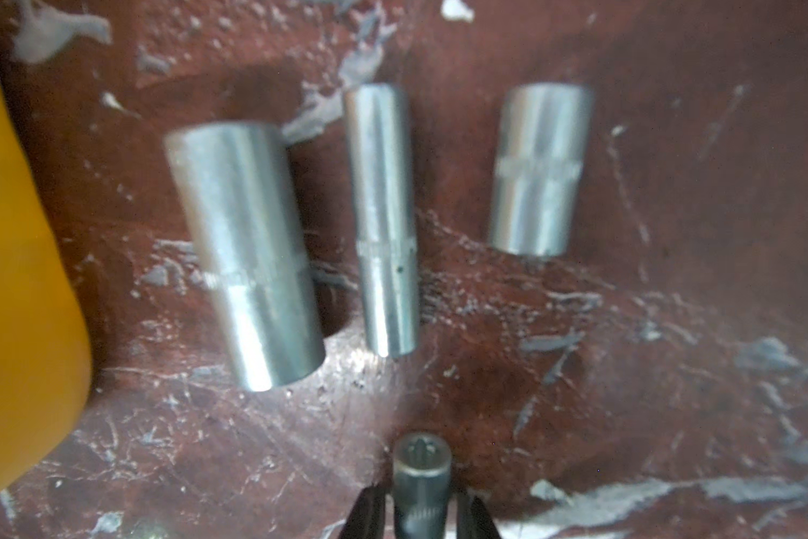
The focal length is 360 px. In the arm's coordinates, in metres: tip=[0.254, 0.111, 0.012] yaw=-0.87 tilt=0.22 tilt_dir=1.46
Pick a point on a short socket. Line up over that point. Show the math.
Short socket: pixel (423, 459)
Spot straight below the gripper: (418, 505)
Offset right in the image ~ 0.001 m
Offset up in the image ~ 0.017 m
Image right, in the arm's axes = (cos(yaw), sin(yaw)) = (cos(-0.87), sin(-0.87)) = (0.645, -0.764)
Image up, in the arm's axes = (-sin(yaw), cos(yaw)) = (0.764, 0.645)
Move = offset right * image right + offset up * image up = 0.001 * (0.645, -0.764) + 0.017 * (0.764, 0.645) = (0.014, 0.010) m
Target = tip + move = (0.254, 0.111) + (0.014, 0.010) = (0.268, 0.121) m
Distance to move = sqrt(0.014**2 + 0.010**2) = 0.017 m
Lined up to begin with (within 0.02 m)? 0.017 < 0.02, so yes
